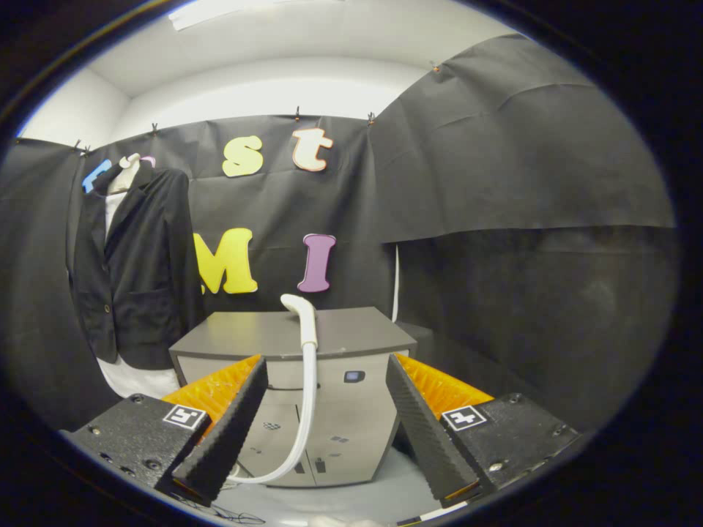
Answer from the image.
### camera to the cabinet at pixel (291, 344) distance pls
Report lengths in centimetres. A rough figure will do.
47

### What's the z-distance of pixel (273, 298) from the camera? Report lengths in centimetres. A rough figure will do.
104

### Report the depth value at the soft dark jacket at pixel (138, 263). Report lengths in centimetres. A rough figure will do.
41

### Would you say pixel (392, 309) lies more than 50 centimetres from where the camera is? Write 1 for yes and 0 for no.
1

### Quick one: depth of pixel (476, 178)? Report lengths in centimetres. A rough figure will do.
53

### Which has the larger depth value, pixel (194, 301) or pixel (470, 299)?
pixel (470, 299)

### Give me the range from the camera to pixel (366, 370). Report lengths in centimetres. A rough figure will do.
47

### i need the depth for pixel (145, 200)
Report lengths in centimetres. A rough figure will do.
43

